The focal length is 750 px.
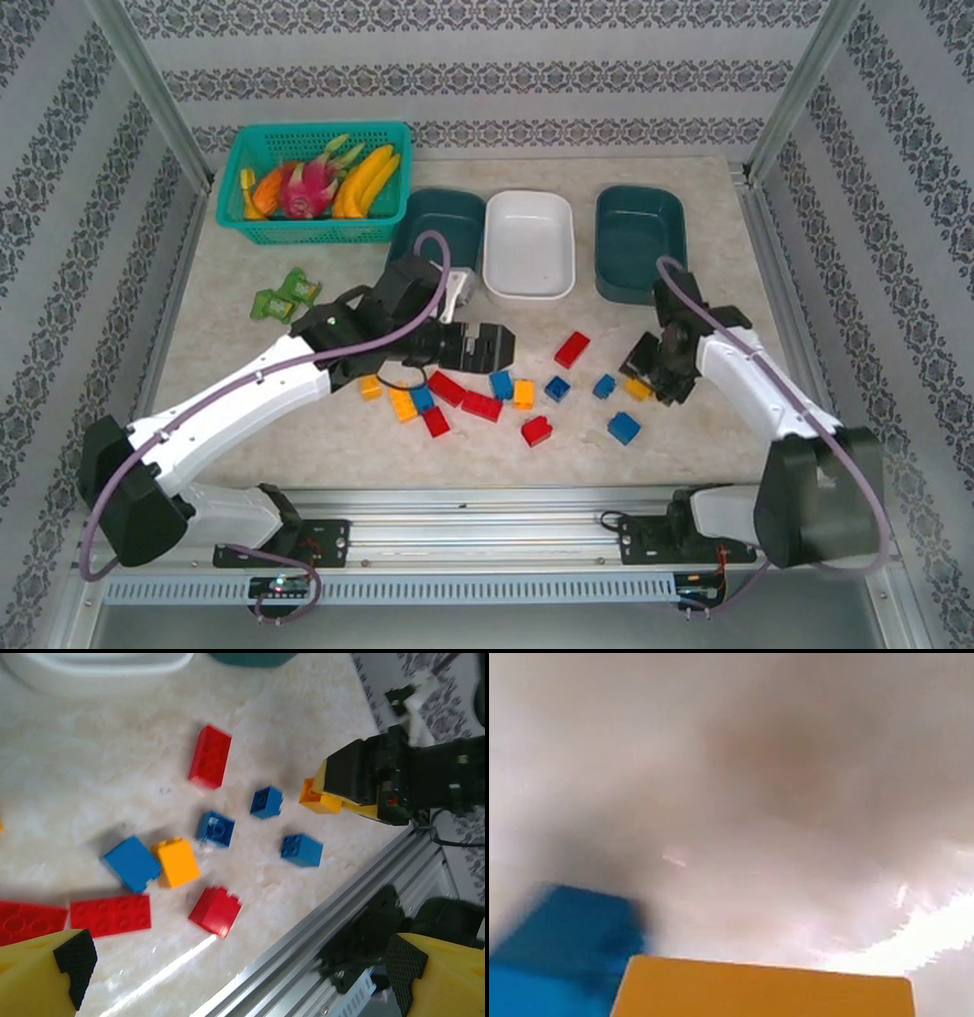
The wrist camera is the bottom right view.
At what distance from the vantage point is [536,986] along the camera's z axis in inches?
5.04

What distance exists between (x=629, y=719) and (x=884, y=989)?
7.2cm

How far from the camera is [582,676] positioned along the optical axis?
0.455 feet

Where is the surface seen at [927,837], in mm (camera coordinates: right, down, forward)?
(36, 0, 134)

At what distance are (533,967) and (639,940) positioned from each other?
0.090ft

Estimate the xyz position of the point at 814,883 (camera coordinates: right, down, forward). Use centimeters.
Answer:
(1.6, 0.9, 14.3)

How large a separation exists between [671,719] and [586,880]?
0.040 metres

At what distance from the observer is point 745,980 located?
97 millimetres

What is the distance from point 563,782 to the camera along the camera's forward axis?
5.82 inches

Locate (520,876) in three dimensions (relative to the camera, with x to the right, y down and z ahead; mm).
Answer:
(-44, 9, 158)

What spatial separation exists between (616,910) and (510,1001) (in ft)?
0.094

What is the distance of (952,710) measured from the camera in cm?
12.5

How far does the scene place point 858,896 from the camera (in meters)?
0.142

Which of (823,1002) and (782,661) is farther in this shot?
(782,661)

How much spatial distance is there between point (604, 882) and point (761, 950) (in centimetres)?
3.5

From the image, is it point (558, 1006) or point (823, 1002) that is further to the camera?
point (558, 1006)

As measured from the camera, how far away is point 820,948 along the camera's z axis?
14.8 centimetres

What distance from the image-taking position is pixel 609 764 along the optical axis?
0.144m

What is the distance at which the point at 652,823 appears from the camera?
0.481 feet

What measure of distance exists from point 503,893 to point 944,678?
10.1cm
